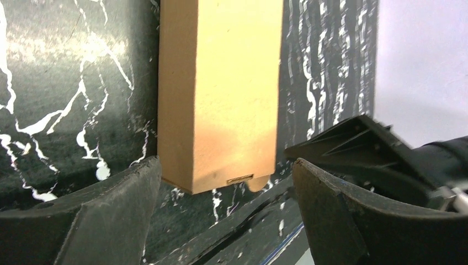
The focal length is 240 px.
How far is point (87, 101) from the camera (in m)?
0.150
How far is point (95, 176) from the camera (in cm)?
15.8
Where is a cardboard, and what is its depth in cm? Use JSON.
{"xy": [219, 37], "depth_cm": 15.7}
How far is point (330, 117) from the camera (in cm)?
43.5
